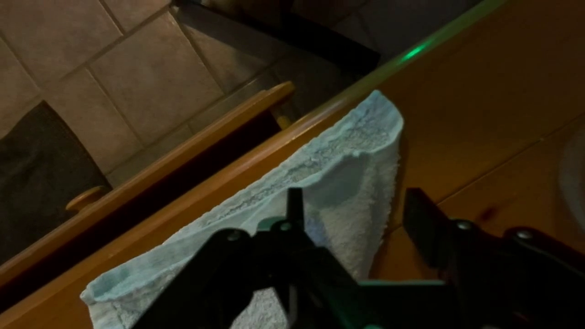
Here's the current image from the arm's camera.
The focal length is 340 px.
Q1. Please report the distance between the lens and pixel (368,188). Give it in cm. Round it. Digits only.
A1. 19

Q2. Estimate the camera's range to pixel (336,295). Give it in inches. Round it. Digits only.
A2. 3

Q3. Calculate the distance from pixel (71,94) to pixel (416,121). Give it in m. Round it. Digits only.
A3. 1.18

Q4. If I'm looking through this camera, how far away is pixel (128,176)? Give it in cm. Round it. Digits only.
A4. 110

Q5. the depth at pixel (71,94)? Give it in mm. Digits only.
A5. 1061

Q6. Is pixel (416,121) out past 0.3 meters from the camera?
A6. No

